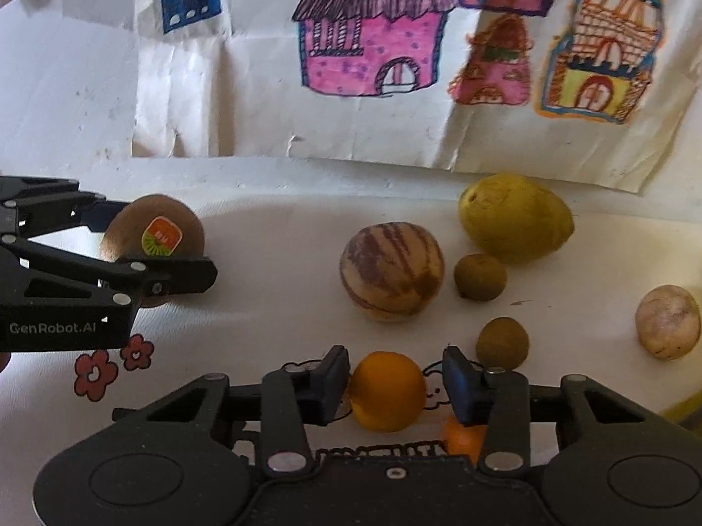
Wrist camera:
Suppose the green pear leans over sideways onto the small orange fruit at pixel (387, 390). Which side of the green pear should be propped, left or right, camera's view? Left.
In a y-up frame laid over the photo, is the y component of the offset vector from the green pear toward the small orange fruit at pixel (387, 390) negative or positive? Negative.
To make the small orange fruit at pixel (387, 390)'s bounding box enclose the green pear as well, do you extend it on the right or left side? Right.
